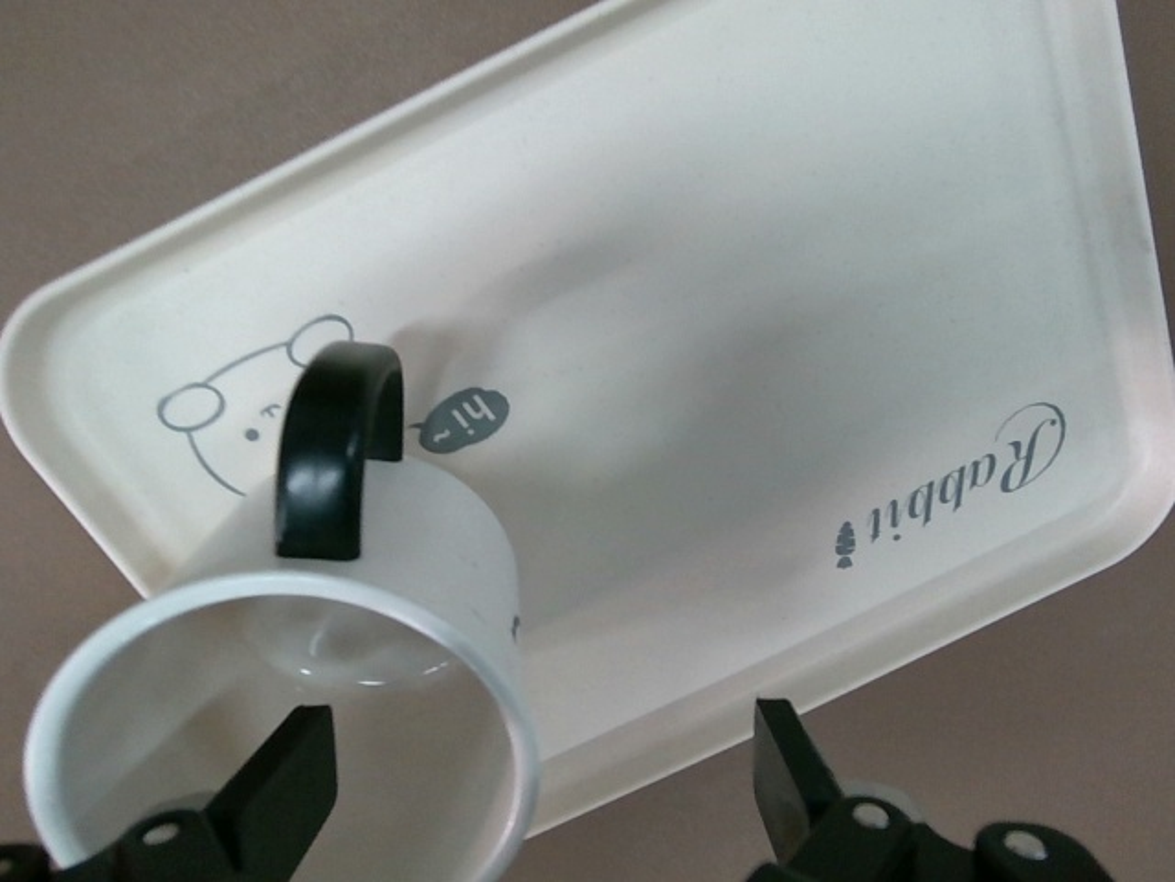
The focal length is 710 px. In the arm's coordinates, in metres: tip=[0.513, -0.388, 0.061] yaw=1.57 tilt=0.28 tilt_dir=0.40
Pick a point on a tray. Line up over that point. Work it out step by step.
Tray: at (772, 313)
Spot straight below the gripper: (537, 576)
Offset right in the picture ≈ 0.071 m
Offset up in the picture ≈ 0.080 m
Picture right, in the arm's axes = (cos(yaw), sin(yaw)) = (cos(1.57), sin(1.57)) = (0.001, 1.000)
Picture up, in the arm's axes = (-sin(yaw), cos(yaw)) = (-1.000, 0.001)
Move = offset right × picture right + offset up × picture up = 0.071 × (0.001, 1.000) + 0.080 × (-1.000, 0.001) = (-0.080, 0.071) m
Goal = tip + move = (0.513, -0.388) + (-0.080, 0.071) = (0.433, -0.317) m
Distance to move = √((-0.080)² + 0.071²) = 0.107 m
Already lined up (within 0.02 m)? 0.107 ≥ 0.02, so no
